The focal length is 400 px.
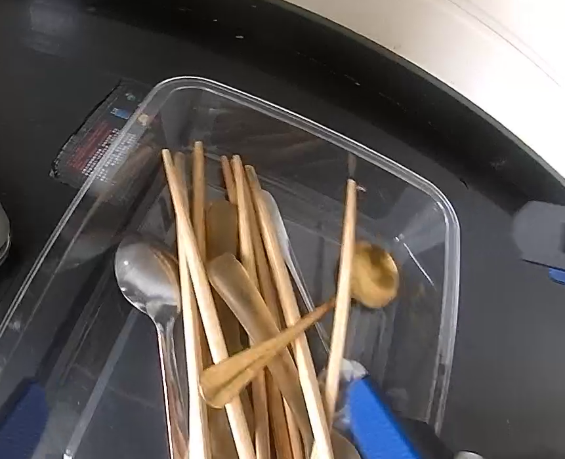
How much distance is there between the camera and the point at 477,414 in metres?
0.252

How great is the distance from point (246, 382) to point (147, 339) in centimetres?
5.8

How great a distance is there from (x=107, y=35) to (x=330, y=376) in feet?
1.053

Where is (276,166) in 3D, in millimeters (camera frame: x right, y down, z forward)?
(-3, -42, 270)

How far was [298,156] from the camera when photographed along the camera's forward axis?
10.30 inches

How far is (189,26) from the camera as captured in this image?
0.341m

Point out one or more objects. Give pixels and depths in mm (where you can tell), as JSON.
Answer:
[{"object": "clear plastic tray", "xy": [452, 239]}, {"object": "silver spoon", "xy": [147, 279], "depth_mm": 198}]

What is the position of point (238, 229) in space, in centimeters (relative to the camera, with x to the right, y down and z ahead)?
(-2.5, 0.0, 23.1)

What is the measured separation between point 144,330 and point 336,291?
0.382ft

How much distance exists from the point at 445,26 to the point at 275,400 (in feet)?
1.112

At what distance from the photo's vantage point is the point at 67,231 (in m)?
0.168

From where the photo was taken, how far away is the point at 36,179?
218 mm

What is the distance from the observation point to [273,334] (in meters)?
0.201

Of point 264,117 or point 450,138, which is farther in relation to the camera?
point 450,138

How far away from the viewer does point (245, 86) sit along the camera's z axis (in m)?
0.319

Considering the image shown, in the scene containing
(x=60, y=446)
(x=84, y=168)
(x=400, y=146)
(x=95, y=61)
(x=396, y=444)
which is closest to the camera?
(x=396, y=444)

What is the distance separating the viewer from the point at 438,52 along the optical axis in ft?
1.116

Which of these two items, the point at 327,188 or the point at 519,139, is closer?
the point at 327,188
